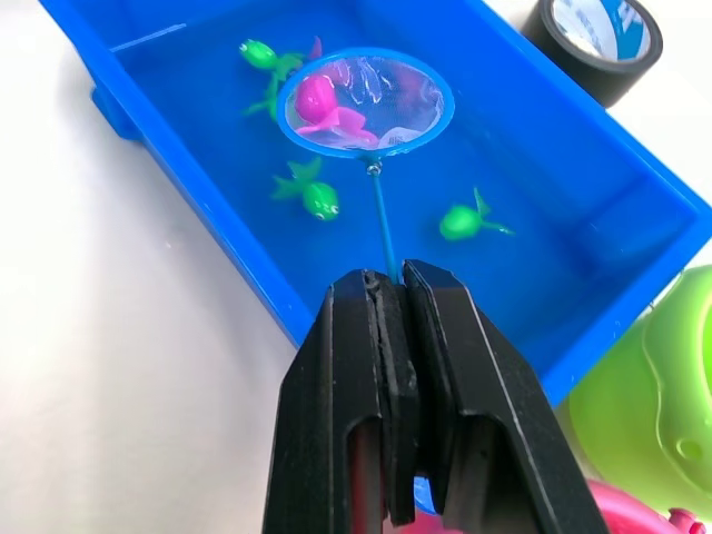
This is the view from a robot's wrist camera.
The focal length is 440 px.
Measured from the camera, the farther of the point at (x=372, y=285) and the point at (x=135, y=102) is the point at (x=135, y=102).
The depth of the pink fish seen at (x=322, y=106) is 19.1 cm.
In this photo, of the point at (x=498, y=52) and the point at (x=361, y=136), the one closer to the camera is the point at (x=361, y=136).
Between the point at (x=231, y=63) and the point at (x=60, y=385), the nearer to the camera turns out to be the point at (x=60, y=385).
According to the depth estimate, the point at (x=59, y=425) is 21.1 cm from the camera.
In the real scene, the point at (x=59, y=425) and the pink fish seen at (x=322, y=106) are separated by 19.9 cm, point to point.
